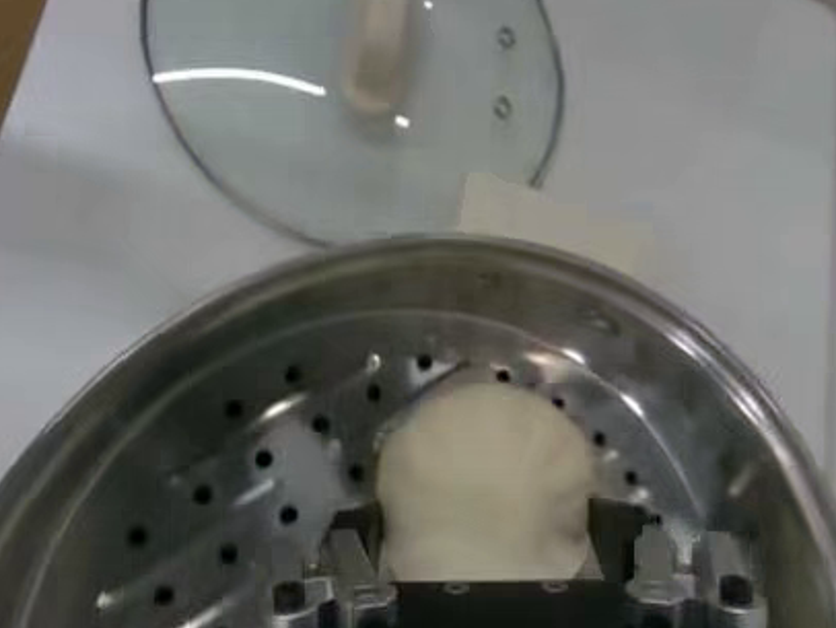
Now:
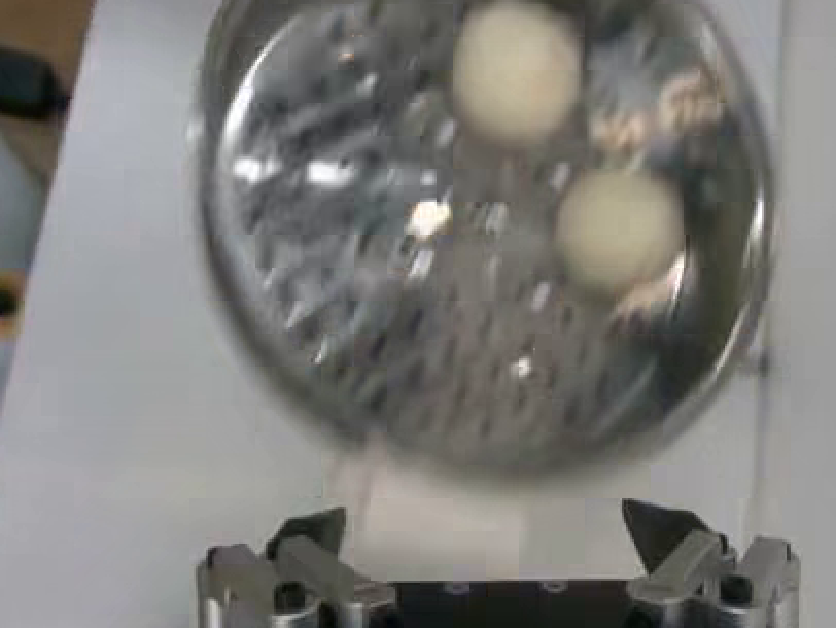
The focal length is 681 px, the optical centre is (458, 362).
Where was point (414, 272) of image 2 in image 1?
out of view
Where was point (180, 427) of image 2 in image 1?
out of view
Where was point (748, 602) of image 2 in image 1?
on the gripper
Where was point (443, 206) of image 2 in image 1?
out of view
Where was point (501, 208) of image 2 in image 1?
out of view
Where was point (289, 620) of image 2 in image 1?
on the gripper
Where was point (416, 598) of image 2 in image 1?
on the gripper
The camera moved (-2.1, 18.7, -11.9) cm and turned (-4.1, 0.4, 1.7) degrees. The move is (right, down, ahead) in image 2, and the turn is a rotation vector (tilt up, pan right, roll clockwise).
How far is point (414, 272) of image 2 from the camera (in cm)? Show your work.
Match in image 1: out of view, so can't triangulate
Depth by eye ≈ 37.6 cm
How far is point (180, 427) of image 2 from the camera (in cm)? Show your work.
Match in image 1: out of view, so can't triangulate
Depth by eye ≈ 46.5 cm
